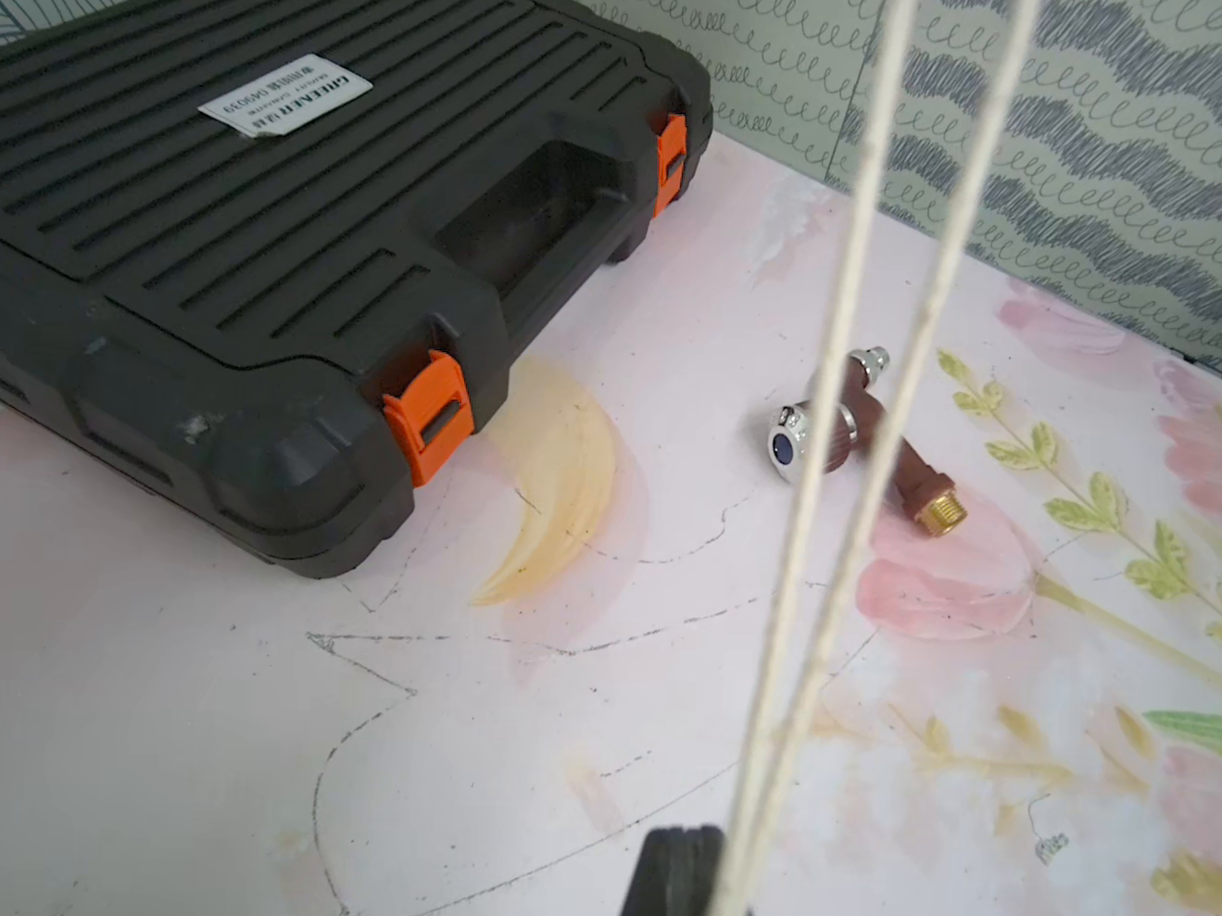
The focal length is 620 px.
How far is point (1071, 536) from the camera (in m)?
0.35
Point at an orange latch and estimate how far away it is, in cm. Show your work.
Position in the image: (433, 411)
Opposite edges: (393, 432), (469, 400)
Size in pixels = √((469 - 393)² + (432 - 400)²) = 82 px
True size ≈ 3.6 cm
Distance from the camera = focal length · true size / size in pixels = 620 · 3.6 / 82 = 27.2 cm
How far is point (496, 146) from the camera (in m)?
0.31
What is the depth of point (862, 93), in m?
0.50
